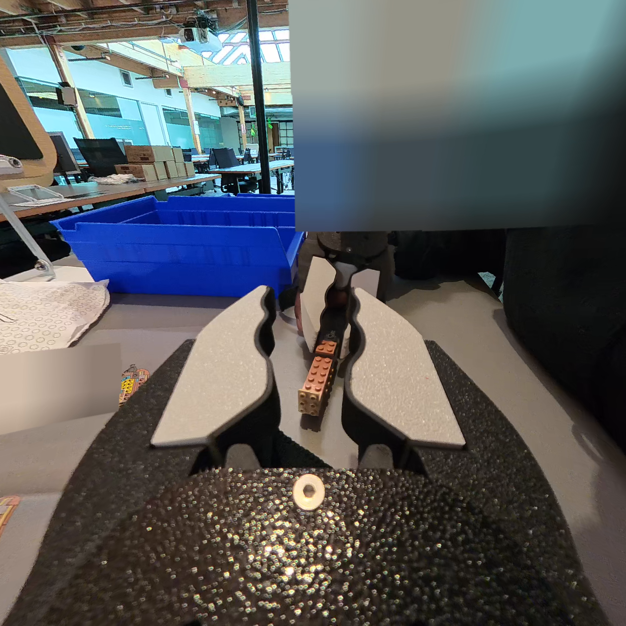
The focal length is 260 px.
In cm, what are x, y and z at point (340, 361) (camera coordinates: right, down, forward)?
(2.7, 4.9, 26.4)

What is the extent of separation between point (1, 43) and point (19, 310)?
875.7 cm

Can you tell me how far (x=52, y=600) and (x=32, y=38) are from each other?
28.364 feet

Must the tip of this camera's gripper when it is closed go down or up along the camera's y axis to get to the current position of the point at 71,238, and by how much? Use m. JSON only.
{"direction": "up", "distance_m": 0.083}

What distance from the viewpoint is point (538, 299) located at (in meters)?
0.26

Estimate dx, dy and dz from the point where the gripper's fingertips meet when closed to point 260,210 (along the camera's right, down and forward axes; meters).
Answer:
(-0.099, -0.183, 0.354)

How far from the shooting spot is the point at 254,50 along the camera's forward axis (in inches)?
47.50

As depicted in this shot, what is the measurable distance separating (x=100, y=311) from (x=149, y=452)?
355 millimetres

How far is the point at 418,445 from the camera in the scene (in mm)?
61

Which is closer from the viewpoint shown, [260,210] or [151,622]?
[151,622]

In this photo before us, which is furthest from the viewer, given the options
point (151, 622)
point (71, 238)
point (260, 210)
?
point (260, 210)

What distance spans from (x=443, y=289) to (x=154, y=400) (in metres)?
0.41

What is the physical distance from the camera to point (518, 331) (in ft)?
0.96

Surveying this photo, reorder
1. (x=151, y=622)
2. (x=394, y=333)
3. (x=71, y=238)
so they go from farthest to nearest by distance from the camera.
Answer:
(x=71, y=238) > (x=394, y=333) > (x=151, y=622)

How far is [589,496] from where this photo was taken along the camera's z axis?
0.529ft

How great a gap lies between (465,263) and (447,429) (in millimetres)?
422

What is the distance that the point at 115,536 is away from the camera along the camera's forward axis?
43 mm

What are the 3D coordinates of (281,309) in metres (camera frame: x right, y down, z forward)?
(-0.041, -0.004, 0.343)

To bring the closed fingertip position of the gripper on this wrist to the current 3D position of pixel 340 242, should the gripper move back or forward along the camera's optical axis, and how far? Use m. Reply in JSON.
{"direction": "forward", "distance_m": 0.118}

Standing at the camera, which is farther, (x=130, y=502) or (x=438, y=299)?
(x=438, y=299)

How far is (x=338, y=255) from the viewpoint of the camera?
26.4 cm

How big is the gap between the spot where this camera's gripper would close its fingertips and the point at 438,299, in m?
0.29

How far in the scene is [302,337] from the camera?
0.974 feet

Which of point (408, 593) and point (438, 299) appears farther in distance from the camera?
point (438, 299)

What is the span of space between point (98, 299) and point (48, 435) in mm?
210

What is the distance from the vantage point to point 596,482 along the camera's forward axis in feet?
0.55

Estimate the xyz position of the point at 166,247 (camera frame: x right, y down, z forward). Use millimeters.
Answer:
(-184, -82, 330)
